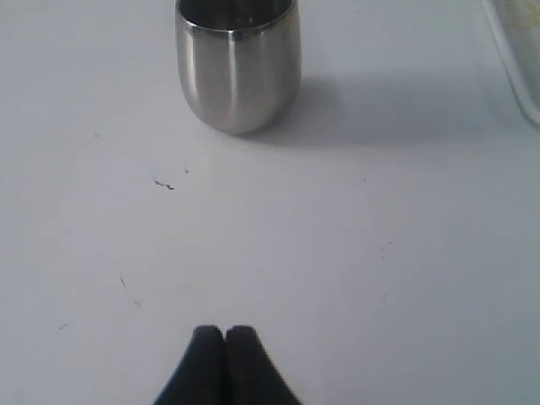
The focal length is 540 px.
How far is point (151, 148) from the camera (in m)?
0.346
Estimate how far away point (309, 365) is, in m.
0.234
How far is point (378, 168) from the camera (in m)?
0.315
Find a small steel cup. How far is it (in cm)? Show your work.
Position in the image: (237, 37)
Edges: (178, 58), (299, 53)
Apparent size = √((299 − 178)² + (58 − 53)²) = 121 px
True size ≈ 6.8 cm
Depth = focal length × true size / apparent size = 540 × 6.8 / 121 = 30.3 cm
